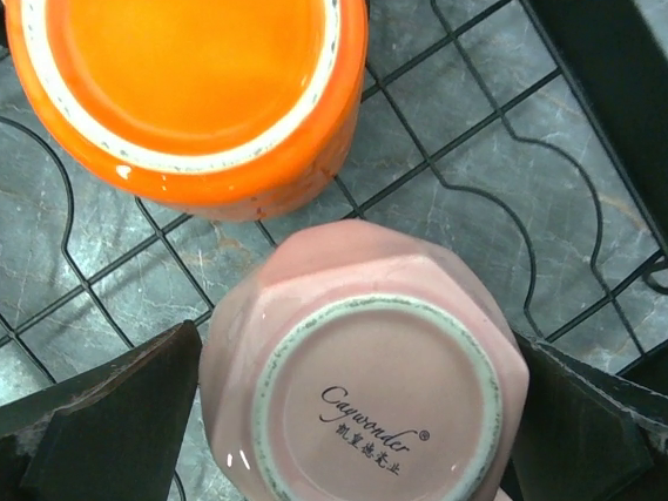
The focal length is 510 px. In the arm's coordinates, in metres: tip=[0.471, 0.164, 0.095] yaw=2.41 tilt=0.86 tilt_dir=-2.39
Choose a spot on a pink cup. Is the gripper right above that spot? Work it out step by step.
Pink cup: at (363, 367)
Spot straight below the gripper: (343, 332)
Error right in the picture: about -0.001 m
Error up in the picture: about 0.001 m
Picture right, in the arm's axes = (cos(yaw), sin(yaw)) = (cos(2.41), sin(2.41)) = (-0.744, 0.668)
Picture up, in the arm's axes = (-sin(yaw), cos(yaw)) = (-0.668, -0.744)
Move = error right * picture right + error up * picture up = -0.001 * (-0.744, 0.668) + 0.001 * (-0.668, -0.744) = (0.000, -0.001) m
Target = tip + move = (0.471, 0.164) + (0.000, -0.001) = (0.471, 0.163) m
Length of the move = sqrt(0.000^2 + (-0.001)^2) = 0.001 m
Lined up (within 0.02 m)? 0.001 < 0.02, so yes
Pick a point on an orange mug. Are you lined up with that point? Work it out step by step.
Orange mug: at (194, 88)
Spot straight below the gripper: (343, 332)
Error right in the picture: about -0.036 m
Error up in the picture: about 0.060 m
Picture right, in the arm's axes = (cos(yaw), sin(yaw)) = (cos(2.41), sin(2.41)) = (-0.744, 0.668)
Picture up, in the arm's axes = (-sin(yaw), cos(yaw)) = (-0.668, -0.744)
Move = error right * picture right + error up * picture up = -0.036 * (-0.744, 0.668) + 0.060 * (-0.668, -0.744) = (-0.013, -0.069) m
Target = tip + move = (0.471, 0.164) + (-0.013, -0.069) = (0.458, 0.095) m
Length of the move = sqrt((-0.013)^2 + (-0.069)^2) = 0.070 m
Lined up (within 0.02 m)? 0.070 >= 0.02, so no
